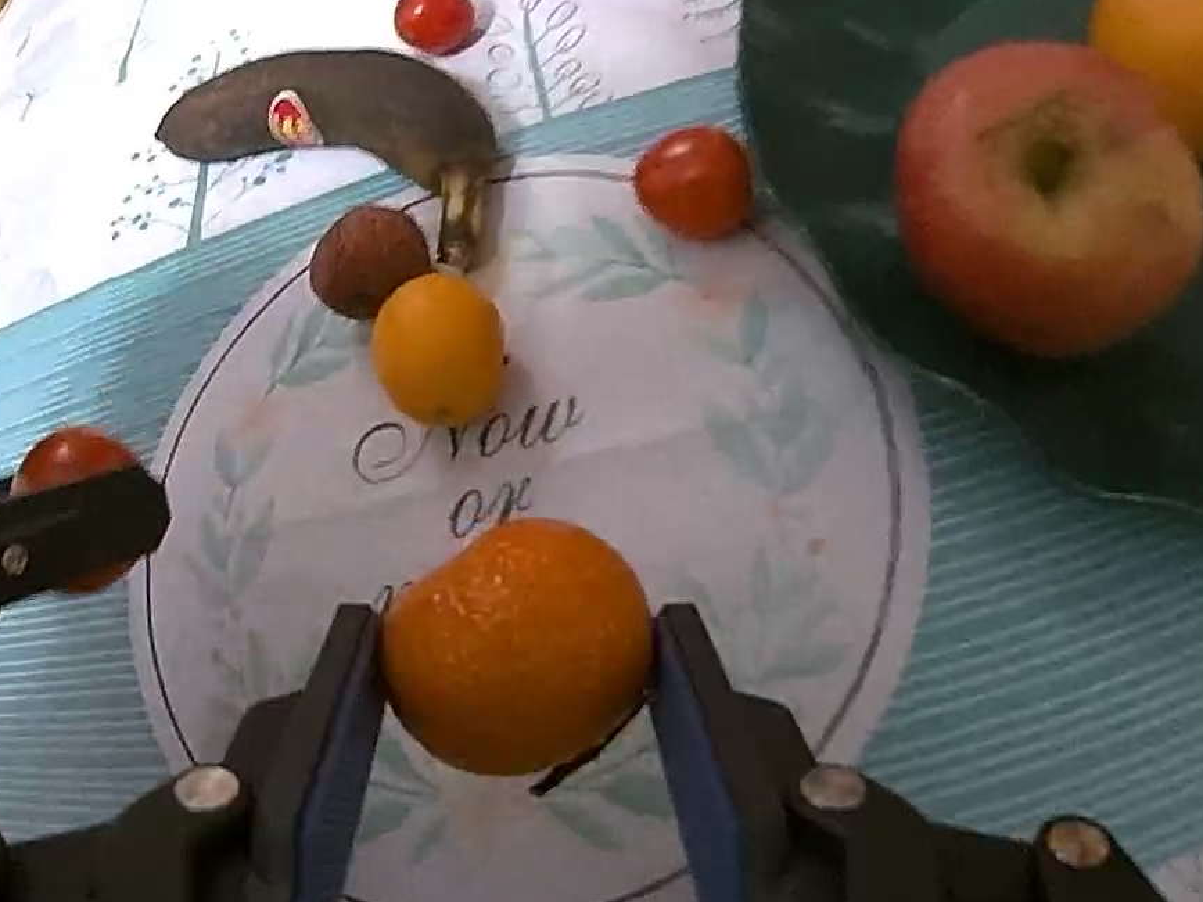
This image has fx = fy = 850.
Query: Set the gripper width for the tangerine at pixel [514, 656]: how wide is it?
Result: Probably around 3.8 cm.
Query: What's the length of the vector from the apple at pixel [1054, 212] to the dark green wavy plate at pixel [1185, 437]?
Result: It comes to 5.9 cm.
Query: closer to camera: the tangerine at pixel [514, 656] or the dark green wavy plate?
Result: The tangerine, by the look of it.
